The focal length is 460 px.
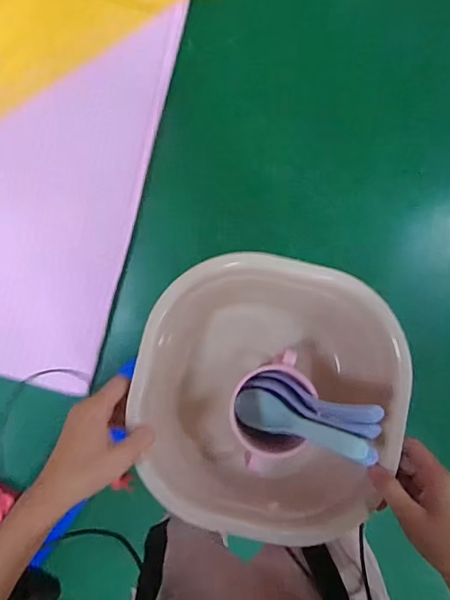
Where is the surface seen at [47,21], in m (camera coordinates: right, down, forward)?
(-0.488, -0.767, 1.258)

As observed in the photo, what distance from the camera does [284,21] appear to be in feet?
4.172

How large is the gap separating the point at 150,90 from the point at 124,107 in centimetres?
9.7

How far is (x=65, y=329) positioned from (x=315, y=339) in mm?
953

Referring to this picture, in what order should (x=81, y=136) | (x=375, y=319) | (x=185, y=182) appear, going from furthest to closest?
1. (x=185, y=182)
2. (x=81, y=136)
3. (x=375, y=319)

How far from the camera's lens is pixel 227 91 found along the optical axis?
1235 millimetres

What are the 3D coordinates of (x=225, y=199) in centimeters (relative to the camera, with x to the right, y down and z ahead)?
(0.1, -28.9, 131.2)

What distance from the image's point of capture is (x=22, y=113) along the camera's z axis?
111.5 cm

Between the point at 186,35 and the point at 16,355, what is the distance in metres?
1.000

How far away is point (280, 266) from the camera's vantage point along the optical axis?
1.384 feet

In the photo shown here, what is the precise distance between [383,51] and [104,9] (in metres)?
0.821

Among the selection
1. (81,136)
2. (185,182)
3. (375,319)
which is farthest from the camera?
(185,182)

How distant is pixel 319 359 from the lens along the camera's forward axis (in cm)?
49.3

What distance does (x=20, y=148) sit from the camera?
114.9 centimetres

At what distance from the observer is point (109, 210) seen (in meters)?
1.205

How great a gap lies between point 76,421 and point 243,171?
1.056 meters

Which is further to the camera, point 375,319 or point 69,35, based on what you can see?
point 69,35

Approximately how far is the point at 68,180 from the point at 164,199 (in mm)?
250

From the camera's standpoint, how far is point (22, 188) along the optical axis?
118.6cm

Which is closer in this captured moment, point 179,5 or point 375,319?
point 375,319

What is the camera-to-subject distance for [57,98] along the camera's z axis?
1.091 meters

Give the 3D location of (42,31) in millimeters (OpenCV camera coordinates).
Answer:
(-504, -742, 1265)

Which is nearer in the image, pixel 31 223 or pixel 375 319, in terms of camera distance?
pixel 375 319
